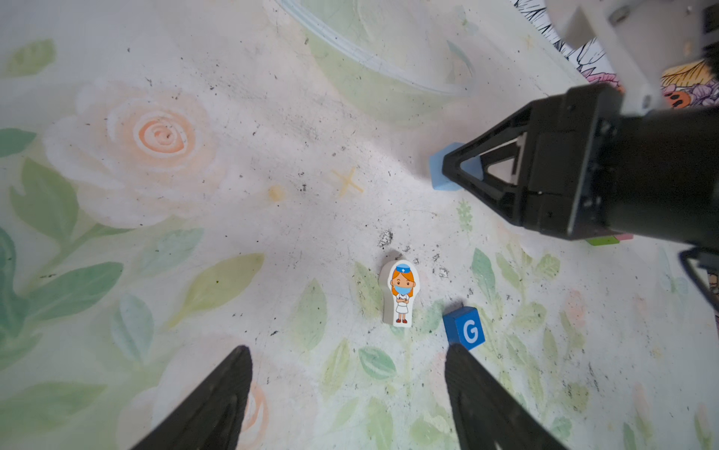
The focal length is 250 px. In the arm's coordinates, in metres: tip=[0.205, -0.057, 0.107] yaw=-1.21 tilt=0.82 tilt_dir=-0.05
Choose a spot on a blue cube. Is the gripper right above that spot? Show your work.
Blue cube: pixel (463, 325)
Going straight down, the gripper lands at: (293, 328)
Gap right in the picture ≈ 0.147 m
Gap up in the picture ≈ -0.004 m
Picture right, in the arm's axes = (cos(yaw), sin(yaw)) = (cos(-1.21), sin(-1.21)) = (0.353, -0.936)
Picture up, in the arm's axes = (-sin(yaw), cos(yaw)) = (0.936, 0.353)
Move = gap right × picture right + gap up × picture up = 0.147 × (0.353, -0.936) + (-0.004) × (0.936, 0.353) = (0.048, -0.139) m
Goal = tip + move = (0.205, -0.057) + (0.048, -0.139) = (0.253, -0.196) m
Distance to move = √(0.048² + (-0.139)²) = 0.147 m
Lined up (within 0.02 m)? 0.147 ≥ 0.02, so no
